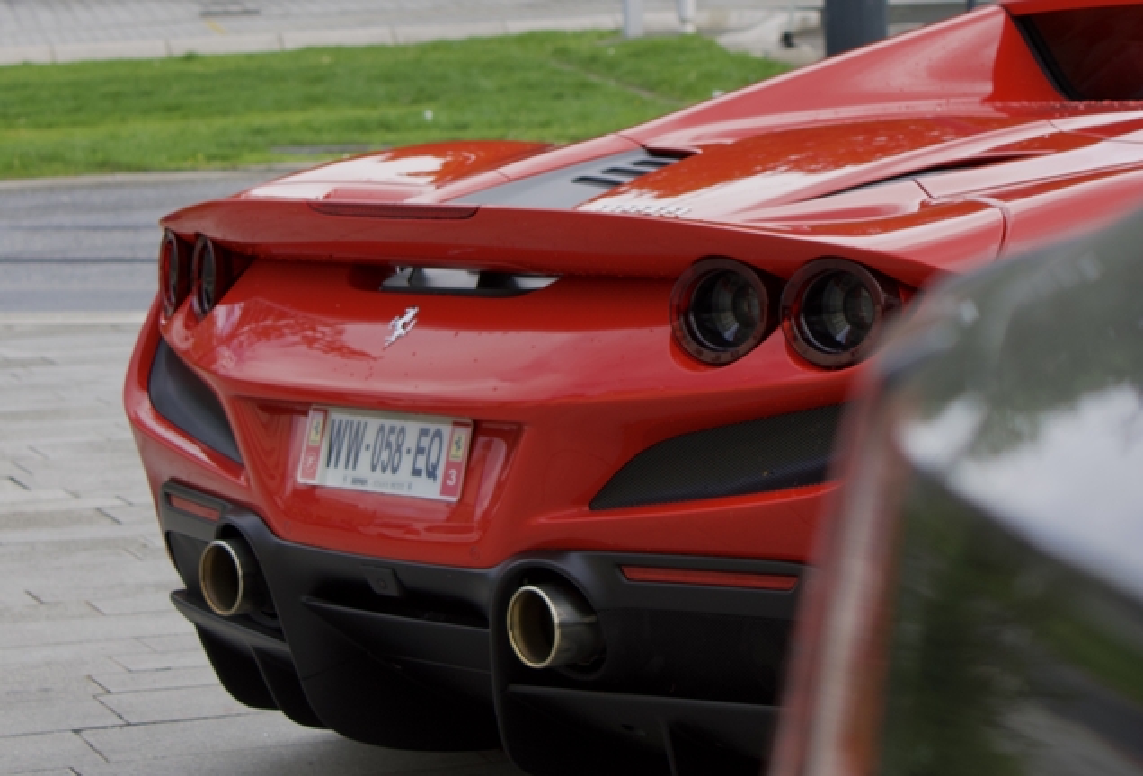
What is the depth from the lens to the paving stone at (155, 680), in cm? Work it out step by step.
Edges: (98, 684), (216, 674)
True size across the view ≈ 28.2 cm
Size in the image = √((216 - 98)² + (684 - 674)²) = 118 px
Focal length ≈ 3530 px
Depth = focal length × true size / size in the image = 3530 × 28.2 / 118 = 843.6 cm
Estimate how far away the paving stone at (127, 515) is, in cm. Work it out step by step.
Edges: (98, 511), (152, 504)
True size across the view ≈ 17.4 cm
Size in the image = √((152 - 98)² + (511 - 504)²) = 54 px
Depth = focal length × true size / size in the image = 3530 × 17.4 / 54 = 1137.4 cm
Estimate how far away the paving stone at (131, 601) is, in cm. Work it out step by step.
Edges: (90, 604), (169, 593)
True size across the view ≈ 21.7 cm
Size in the image = √((169 - 90)² + (604 - 593)²) = 80 px
Depth = focal length × true size / size in the image = 3530 × 21.7 / 80 = 957.5 cm
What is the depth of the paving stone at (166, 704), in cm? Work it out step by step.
Edges: (98, 697), (252, 713)
True size across the view ≈ 35.5 cm
Size in the image = √((252 - 98)² + (713 - 697)²) = 155 px
Depth = focal length × true size / size in the image = 3530 × 35.5 / 155 = 808.5 cm
